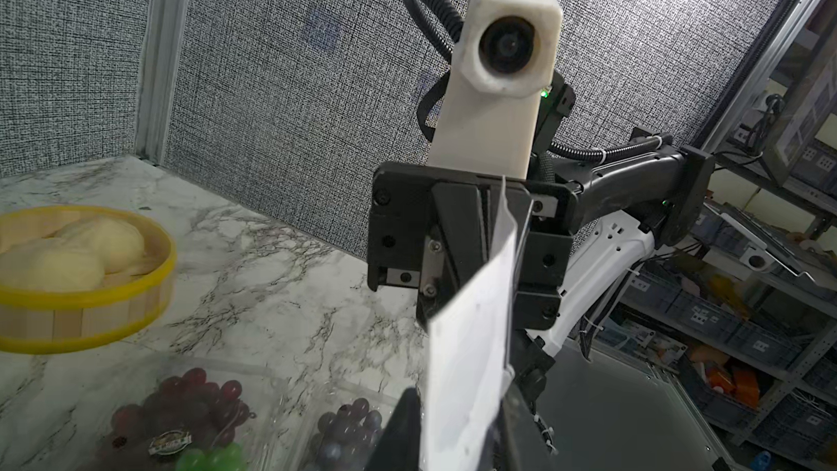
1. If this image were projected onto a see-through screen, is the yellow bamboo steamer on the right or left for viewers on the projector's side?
Left.
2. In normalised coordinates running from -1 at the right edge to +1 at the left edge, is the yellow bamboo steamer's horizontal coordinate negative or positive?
Positive.
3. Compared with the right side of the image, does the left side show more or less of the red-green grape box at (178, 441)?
More.
